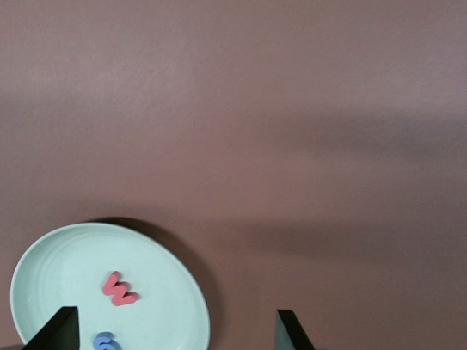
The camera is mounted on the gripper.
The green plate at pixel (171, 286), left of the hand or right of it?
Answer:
Left
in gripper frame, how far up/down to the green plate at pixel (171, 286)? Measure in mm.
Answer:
36 millimetres down
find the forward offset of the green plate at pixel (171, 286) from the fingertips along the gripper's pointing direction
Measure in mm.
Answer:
157 millimetres
